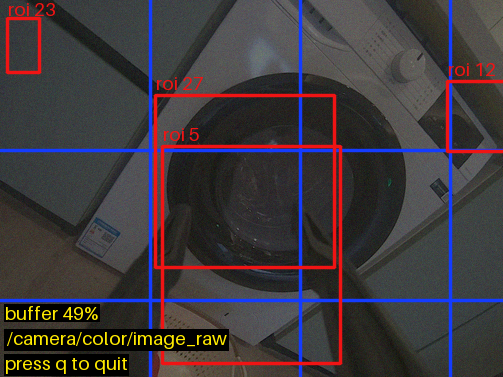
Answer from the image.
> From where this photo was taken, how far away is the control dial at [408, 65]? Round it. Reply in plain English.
The control dial at [408, 65] sits 17 inches from the camera.
